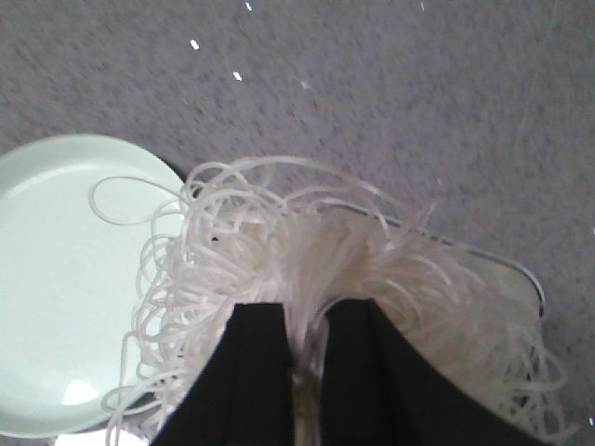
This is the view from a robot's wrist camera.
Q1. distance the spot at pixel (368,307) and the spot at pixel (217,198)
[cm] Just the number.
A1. 11.3

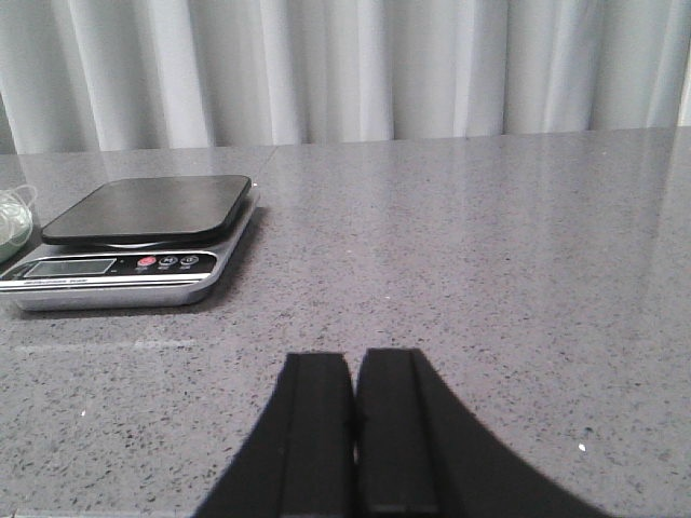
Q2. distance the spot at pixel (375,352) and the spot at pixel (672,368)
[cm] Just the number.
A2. 22.9

